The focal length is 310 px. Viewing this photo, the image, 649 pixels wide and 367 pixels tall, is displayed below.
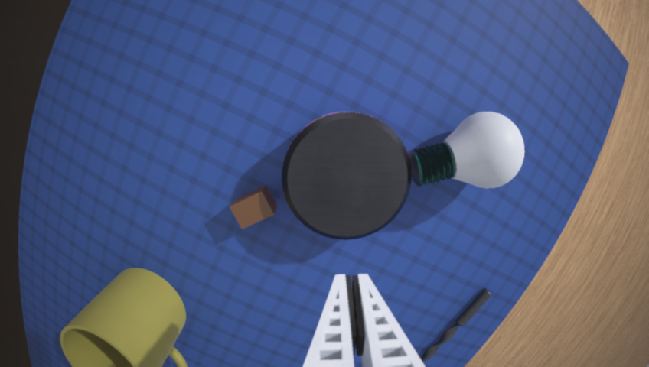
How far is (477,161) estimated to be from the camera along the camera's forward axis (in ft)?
0.599

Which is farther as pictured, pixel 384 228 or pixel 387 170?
pixel 384 228

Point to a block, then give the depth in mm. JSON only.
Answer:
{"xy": [253, 206], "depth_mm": 214}

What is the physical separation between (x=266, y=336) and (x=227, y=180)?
5.94 inches

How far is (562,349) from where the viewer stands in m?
1.453

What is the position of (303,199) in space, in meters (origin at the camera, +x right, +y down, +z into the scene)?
(-0.013, 0.010, 0.198)

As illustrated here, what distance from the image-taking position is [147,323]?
0.196 metres

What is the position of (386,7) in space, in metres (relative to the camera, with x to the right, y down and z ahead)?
(0.046, -0.130, 0.202)

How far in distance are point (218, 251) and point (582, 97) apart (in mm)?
361

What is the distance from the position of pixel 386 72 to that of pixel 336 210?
106mm

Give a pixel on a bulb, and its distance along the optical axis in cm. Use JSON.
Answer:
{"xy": [472, 153], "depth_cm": 18.3}

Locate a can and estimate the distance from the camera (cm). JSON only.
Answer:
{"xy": [346, 175], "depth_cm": 19.5}

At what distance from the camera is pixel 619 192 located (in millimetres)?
1206

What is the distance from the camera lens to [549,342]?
142.3 centimetres

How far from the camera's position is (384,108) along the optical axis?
220 millimetres

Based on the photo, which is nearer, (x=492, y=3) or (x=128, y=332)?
(x=128, y=332)

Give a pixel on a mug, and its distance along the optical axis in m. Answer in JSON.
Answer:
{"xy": [127, 324], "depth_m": 0.180}

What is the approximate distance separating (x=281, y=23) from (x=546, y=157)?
0.821ft

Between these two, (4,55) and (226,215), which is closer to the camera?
(226,215)

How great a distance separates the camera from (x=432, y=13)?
20.4 centimetres

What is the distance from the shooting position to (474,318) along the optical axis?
268 millimetres
